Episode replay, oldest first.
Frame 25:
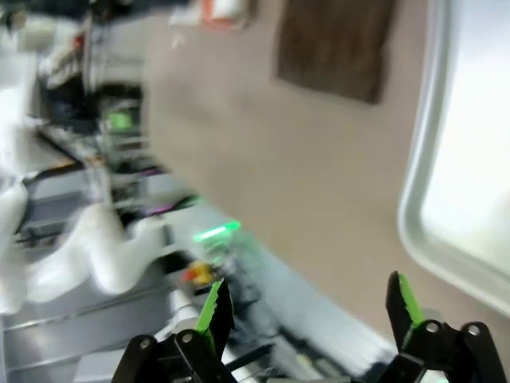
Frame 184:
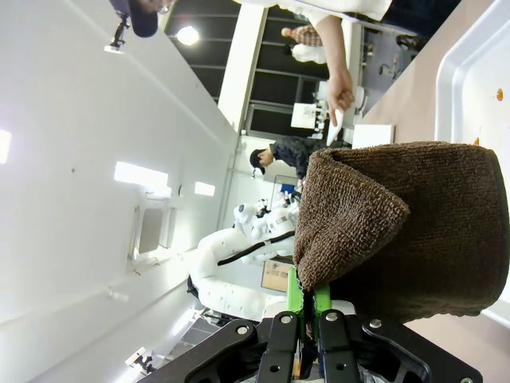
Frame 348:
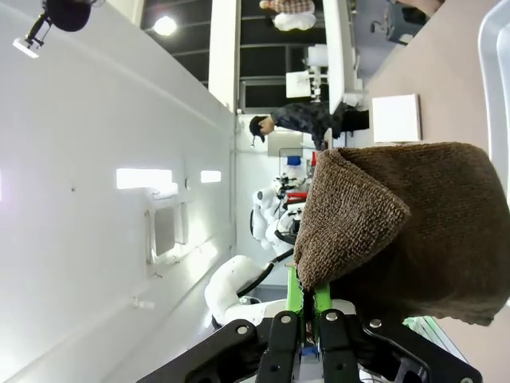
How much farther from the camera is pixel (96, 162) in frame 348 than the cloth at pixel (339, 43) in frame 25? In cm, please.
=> 175.2 centimeters
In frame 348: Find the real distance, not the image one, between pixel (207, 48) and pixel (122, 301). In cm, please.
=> 539.9 centimeters
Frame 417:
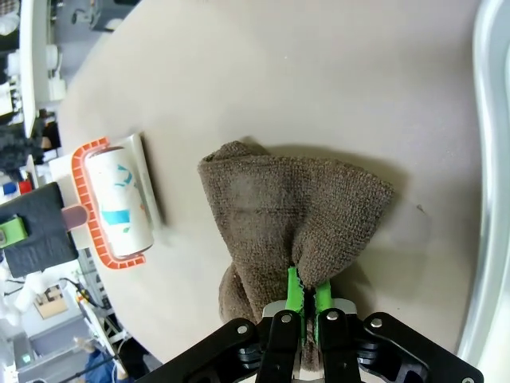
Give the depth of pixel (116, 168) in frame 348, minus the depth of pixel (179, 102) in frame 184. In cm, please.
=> -106.2 centimeters
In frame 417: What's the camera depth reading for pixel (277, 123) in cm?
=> 16.9 centimeters
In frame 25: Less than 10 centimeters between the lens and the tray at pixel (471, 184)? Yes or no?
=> no
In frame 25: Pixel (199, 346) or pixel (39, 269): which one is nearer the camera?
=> pixel (199, 346)
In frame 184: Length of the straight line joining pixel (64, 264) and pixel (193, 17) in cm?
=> 630.3 centimeters
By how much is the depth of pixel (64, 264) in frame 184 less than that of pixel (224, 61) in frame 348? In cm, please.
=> 392.9 centimeters
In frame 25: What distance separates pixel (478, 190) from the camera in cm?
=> 20.8 centimeters
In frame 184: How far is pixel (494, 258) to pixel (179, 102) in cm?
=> 363.1 centimeters
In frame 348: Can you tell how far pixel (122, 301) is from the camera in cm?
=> 230.7 centimeters
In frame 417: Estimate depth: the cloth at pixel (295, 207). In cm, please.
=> 14.6 centimeters
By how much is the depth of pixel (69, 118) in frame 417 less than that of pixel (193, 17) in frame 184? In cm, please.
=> 541.1 centimeters
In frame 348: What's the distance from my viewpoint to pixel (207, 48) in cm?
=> 571.4 centimeters
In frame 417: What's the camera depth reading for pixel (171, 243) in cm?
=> 30.9 centimeters
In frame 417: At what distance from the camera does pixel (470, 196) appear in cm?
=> 10.5 centimeters
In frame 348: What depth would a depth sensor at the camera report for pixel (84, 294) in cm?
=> 182.8 centimeters
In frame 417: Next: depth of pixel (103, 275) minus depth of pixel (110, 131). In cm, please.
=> 30.0 centimeters
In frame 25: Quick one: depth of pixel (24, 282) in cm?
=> 51.2 centimeters
